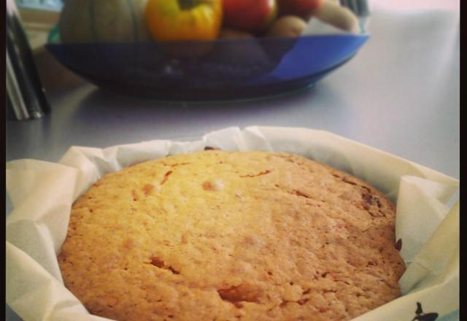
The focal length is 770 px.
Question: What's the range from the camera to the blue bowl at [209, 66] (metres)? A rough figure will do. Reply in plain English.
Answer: From where the picture was taken, the blue bowl at [209, 66] is about 0.86 m away.

